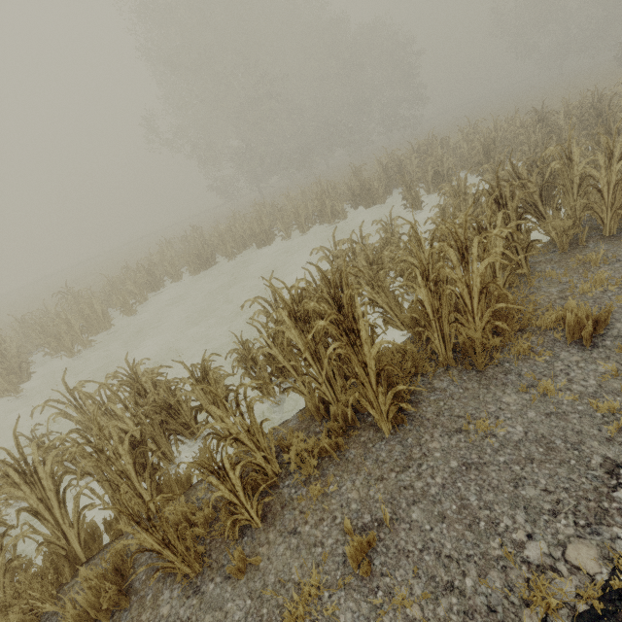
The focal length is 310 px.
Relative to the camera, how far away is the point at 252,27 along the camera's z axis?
2470 cm

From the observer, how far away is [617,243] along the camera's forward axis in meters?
5.28

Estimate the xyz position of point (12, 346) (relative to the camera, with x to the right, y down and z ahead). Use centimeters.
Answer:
(-1089, 129, 1133)

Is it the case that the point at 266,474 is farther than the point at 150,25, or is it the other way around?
the point at 150,25

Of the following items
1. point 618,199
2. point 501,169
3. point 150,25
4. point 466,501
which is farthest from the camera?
point 150,25

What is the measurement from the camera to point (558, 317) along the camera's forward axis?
4.14 m

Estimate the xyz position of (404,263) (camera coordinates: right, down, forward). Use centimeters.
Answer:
(164, -83, 545)

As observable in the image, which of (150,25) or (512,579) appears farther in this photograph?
(150,25)

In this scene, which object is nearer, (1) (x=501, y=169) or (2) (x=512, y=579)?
(2) (x=512, y=579)

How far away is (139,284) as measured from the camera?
550 inches

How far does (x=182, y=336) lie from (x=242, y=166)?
20592 millimetres

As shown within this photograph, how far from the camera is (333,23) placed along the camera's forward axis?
27.1 m

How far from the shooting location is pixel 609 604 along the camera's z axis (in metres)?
1.94

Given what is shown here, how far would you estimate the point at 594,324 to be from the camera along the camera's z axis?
12.3ft

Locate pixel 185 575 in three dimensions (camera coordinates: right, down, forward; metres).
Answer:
(-1.24, 2.60, 3.05)

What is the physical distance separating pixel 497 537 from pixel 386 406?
136 centimetres

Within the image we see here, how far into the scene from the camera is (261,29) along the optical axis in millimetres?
25250

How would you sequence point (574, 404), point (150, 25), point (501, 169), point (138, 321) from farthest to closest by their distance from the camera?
point (150, 25) → point (138, 321) → point (501, 169) → point (574, 404)

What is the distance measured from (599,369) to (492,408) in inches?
48.5

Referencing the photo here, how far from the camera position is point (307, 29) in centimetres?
2783

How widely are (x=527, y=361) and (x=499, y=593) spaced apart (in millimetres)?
2527
